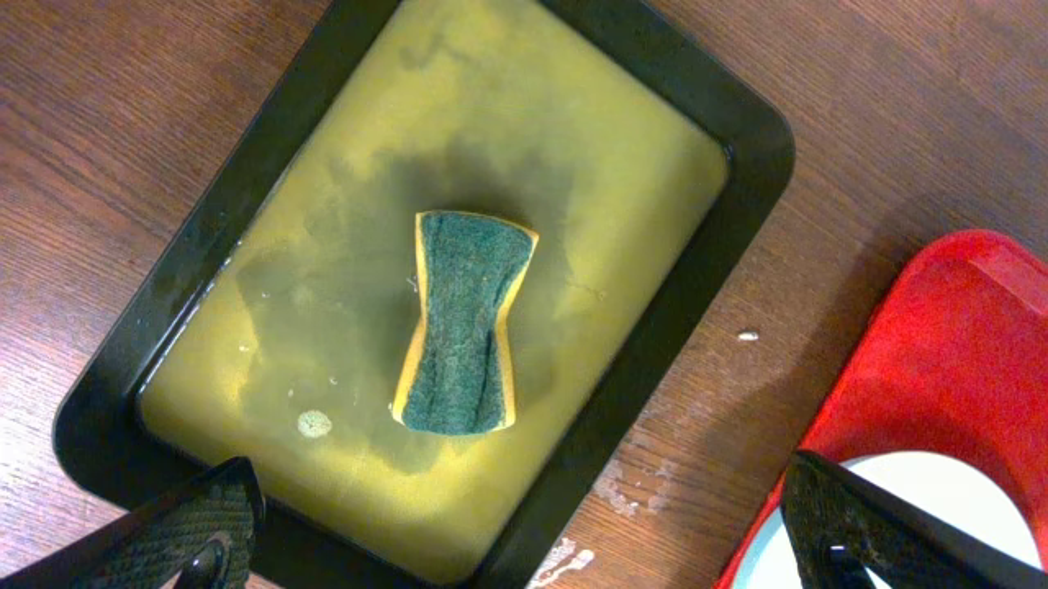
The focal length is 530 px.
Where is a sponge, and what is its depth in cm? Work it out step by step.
Pixel: (475, 251)
Edges: (450, 433), (478, 214)
Size in the image = √((478 - 450)² + (433 - 214)²) = 221 px
Actual size ≈ 8.9 cm
Depth = focal length × actual size / size in the image = 530 × 8.9 / 221 = 21.3 cm
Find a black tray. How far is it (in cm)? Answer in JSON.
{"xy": [121, 465], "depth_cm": 20.5}
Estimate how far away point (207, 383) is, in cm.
22.9
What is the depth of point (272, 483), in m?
0.237
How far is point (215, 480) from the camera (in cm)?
8.1
